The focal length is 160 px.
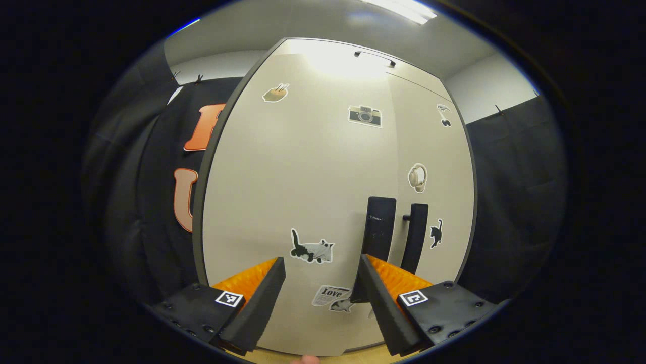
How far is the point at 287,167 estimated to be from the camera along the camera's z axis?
9.25 inches

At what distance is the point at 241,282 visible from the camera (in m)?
0.08

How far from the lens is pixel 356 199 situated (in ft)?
0.79

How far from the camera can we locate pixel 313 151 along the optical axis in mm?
245

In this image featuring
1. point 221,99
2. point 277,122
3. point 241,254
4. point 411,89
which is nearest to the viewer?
point 241,254

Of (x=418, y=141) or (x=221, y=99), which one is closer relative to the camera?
(x=418, y=141)

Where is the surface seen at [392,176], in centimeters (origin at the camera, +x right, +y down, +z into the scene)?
(12.2, -1.6, 25.8)

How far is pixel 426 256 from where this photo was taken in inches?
9.63

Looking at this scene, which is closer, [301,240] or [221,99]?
[301,240]

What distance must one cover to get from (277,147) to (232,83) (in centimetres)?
83.2

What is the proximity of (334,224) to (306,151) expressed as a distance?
5.19 inches

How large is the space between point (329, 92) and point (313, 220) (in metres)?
0.27

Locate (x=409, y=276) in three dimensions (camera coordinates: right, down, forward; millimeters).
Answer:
(65, 78, 88)

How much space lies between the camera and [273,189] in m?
0.23

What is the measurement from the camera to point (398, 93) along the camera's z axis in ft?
1.01

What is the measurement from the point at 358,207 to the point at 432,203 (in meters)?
0.17

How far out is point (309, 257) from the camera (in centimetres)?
21.4

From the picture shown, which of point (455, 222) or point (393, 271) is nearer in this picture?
point (393, 271)

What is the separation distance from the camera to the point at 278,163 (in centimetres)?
23.4

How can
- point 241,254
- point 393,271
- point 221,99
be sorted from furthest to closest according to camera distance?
point 221,99, point 241,254, point 393,271

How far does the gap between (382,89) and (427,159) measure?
0.21 meters

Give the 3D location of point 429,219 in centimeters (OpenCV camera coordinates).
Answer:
(20.9, 7.7, 25.5)

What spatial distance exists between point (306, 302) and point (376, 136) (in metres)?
0.35
